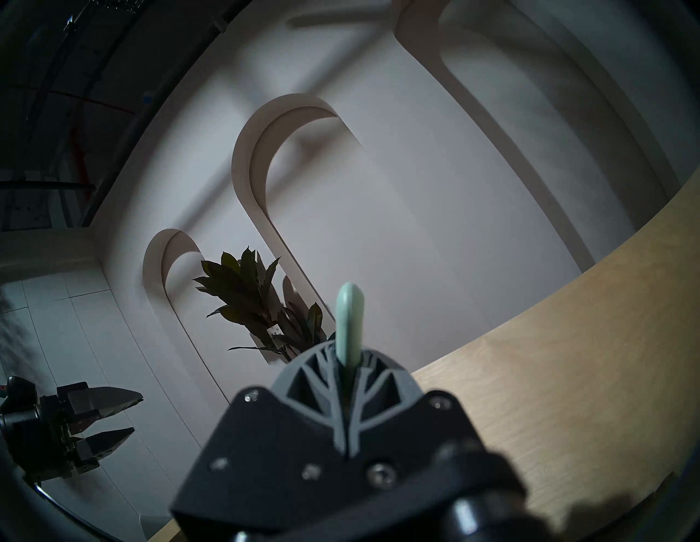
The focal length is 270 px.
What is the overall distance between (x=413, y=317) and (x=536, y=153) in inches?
44.19

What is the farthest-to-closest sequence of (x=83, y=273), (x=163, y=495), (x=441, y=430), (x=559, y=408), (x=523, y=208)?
(x=83, y=273) > (x=163, y=495) > (x=523, y=208) > (x=559, y=408) > (x=441, y=430)

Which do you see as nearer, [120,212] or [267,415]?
[267,415]

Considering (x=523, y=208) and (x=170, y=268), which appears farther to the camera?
(x=170, y=268)

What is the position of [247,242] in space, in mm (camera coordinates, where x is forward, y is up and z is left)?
(1674, 187, 630)

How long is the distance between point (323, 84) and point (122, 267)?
2.269 m

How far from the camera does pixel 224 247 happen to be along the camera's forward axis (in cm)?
174.0

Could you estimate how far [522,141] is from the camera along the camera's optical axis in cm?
127.4

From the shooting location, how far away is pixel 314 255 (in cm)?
174.4

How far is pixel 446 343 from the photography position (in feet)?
4.978

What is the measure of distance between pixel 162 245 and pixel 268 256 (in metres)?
1.169

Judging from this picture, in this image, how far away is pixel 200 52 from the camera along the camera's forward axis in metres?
1.698

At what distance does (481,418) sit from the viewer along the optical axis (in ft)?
0.821

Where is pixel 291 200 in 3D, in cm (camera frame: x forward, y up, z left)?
(175.2, 47.2, 36.4)

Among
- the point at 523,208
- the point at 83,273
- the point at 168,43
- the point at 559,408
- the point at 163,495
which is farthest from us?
the point at 83,273

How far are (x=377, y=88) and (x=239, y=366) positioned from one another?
213.0cm

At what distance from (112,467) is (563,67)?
3.784 metres

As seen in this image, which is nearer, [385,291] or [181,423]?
[385,291]

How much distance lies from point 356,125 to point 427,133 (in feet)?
1.235

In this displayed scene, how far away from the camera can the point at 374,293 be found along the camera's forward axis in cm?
163.3

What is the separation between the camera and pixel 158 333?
2.059 meters

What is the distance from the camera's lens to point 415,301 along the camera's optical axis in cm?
155.2

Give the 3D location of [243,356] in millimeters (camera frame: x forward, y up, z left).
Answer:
(2015, -664, 796)
